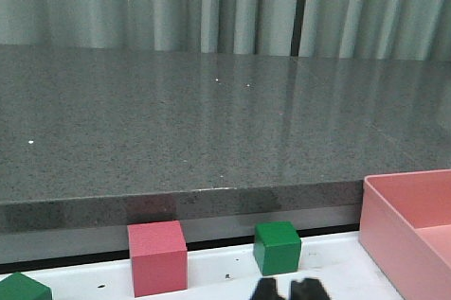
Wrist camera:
Question: Could the gripper sweep through the whole left half of the photo and hit the pink cube seen at 157,245?
[a] yes
[b] no
Answer: [a]

Question: Which side should I shove the pink cube seen at 157,245 from, left or right, so it slides out of the frame across the closer side edge?
[a] left
[b] right
Answer: [b]

